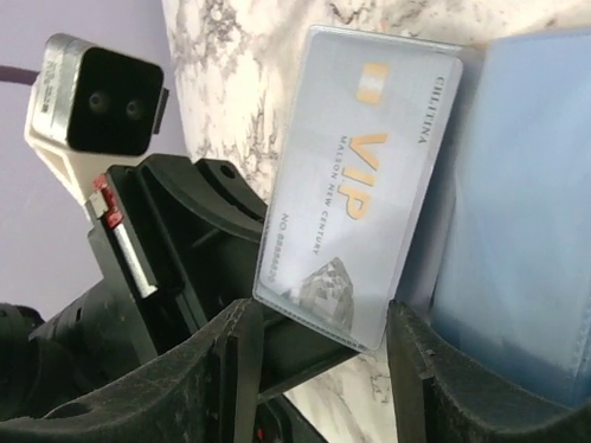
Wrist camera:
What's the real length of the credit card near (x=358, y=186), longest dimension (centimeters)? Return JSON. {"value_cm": 9.0}
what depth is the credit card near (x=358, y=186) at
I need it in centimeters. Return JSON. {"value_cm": 15.0}
